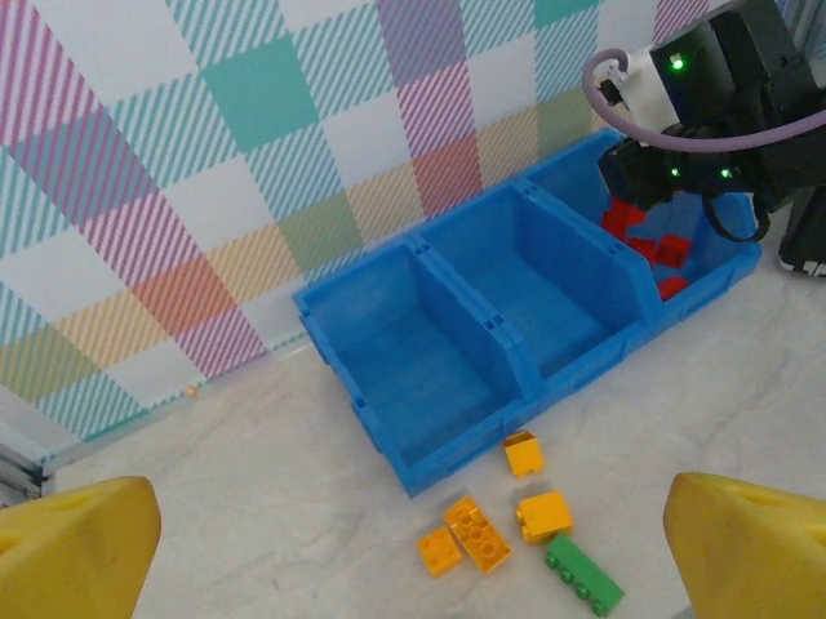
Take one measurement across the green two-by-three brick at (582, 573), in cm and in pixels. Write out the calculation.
Actual span ≈ 2.7 cm
Edge pixels: (571, 585), (594, 562)
Apparent span = √((594 − 571)² + (585 − 562)²) = 33 px
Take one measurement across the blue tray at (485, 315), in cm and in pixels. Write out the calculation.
Actual span ≈ 24.6 cm
Edge pixels: (476, 198), (588, 382)
Apparent span = √((588 − 476)² + (382 − 198)²) = 215 px
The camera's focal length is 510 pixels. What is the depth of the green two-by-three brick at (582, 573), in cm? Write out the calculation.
Depth = focal length × actual span / apparent span = 510 × 2.7 / 33 = 41.7 cm
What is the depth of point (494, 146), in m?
0.642
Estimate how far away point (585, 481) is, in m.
0.483
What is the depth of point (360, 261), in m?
0.574
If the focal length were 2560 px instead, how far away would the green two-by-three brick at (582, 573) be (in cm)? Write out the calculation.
Depth = focal length × actual span / apparent span = 2560 × 2.7 / 33 = 209.5 cm
